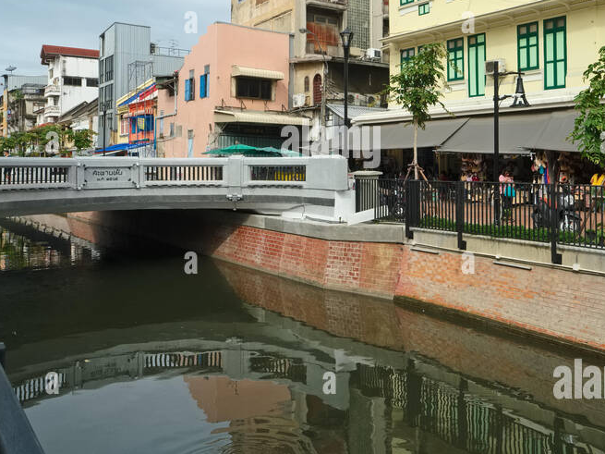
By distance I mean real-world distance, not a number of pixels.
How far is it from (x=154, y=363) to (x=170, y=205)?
8225 millimetres

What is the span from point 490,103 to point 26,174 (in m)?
15.6

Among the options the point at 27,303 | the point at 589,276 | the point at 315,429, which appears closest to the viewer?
the point at 315,429

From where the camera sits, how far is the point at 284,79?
38.6 meters

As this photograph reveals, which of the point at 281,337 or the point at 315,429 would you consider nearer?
the point at 315,429

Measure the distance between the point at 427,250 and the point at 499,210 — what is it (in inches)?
97.6

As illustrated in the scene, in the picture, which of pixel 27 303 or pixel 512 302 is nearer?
pixel 512 302

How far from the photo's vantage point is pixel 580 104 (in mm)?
14460

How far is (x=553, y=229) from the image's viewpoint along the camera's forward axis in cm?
1354

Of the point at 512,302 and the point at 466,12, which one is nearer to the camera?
the point at 512,302

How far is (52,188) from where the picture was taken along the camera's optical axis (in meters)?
19.3

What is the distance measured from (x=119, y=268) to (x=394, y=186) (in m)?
11.1

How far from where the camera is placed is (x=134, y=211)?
30.6 m

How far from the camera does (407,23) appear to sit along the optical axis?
2681 centimetres

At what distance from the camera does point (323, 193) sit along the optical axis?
68.0ft

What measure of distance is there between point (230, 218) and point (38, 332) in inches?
366

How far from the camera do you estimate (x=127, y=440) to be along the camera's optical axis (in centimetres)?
980

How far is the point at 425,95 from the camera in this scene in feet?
65.5

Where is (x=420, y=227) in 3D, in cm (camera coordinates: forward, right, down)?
(1740, 319, 0)

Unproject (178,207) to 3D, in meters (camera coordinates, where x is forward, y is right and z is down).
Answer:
(21.28, -3.98, -0.66)

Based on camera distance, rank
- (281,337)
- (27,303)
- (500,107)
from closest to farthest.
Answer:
(281,337)
(27,303)
(500,107)

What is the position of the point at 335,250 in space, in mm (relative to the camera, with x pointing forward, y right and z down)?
(19085, 992, 646)

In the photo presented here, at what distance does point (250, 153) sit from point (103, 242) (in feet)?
28.1
